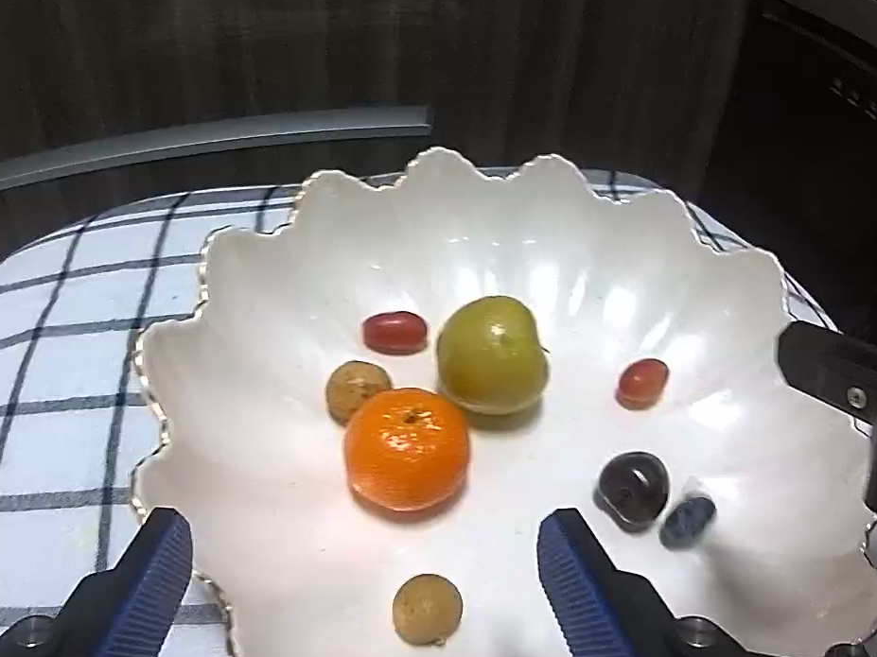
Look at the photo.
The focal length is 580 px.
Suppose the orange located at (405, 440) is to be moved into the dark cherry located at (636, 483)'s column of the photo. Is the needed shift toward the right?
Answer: Yes.
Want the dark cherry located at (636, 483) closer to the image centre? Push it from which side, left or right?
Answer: Right.
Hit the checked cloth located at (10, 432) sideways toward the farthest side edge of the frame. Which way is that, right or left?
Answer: Right.
